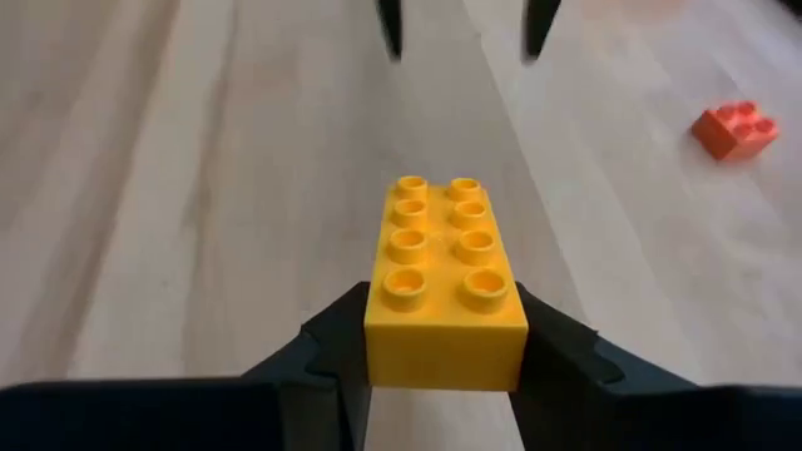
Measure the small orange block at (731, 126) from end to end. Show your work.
Actual size ≈ 4.0 cm
Edge pixels: (715, 110), (758, 153)
Size in the image = √((758 − 715)² + (153 − 110)²) = 61 px
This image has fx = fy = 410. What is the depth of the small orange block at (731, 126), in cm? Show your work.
Distance from the camera = focal length × actual size / size in the image = 410 × 4.0 / 61 = 26.9 cm
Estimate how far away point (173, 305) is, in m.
0.190
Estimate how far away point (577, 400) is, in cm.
6.5
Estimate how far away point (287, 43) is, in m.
0.304
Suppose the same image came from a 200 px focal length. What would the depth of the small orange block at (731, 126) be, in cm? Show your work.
Distance from the camera = focal length × actual size / size in the image = 200 × 4.0 / 61 = 13.1 cm
